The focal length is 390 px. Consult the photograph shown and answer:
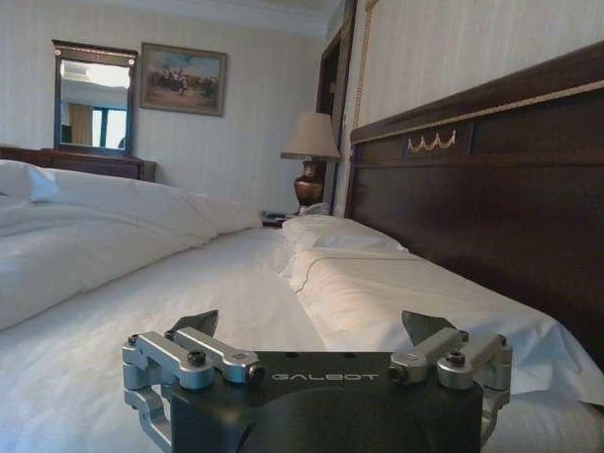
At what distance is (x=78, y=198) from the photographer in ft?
3.093

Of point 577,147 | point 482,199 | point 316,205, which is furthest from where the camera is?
point 316,205

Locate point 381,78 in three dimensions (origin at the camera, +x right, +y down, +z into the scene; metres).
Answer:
(0.422, -0.789, 2.073)

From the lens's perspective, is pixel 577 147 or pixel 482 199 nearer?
pixel 577 147

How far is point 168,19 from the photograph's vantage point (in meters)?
3.589

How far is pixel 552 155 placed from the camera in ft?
2.712

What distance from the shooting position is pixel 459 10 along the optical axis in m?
1.326

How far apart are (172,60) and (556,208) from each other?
3.673 meters

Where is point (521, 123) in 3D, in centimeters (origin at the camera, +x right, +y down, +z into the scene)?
(52.1, -24.6, 92.6)

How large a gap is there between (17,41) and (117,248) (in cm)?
366.5

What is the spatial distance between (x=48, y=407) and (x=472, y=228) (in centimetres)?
103.2

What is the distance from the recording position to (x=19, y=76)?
3465 millimetres

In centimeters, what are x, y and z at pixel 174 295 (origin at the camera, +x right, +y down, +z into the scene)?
(-30.4, 16.4, 91.5)

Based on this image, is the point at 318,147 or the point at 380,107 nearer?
the point at 380,107

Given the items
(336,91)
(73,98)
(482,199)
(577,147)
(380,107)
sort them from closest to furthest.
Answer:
(577,147), (482,199), (380,107), (336,91), (73,98)

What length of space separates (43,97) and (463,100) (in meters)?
3.814

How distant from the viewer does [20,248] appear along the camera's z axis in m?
0.722

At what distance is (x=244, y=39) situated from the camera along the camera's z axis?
3721mm

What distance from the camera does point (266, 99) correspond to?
383.1cm

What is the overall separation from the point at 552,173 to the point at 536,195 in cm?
5.9

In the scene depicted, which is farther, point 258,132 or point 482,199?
point 258,132

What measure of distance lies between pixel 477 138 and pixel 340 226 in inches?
29.47

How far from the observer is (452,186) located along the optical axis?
3.961 ft
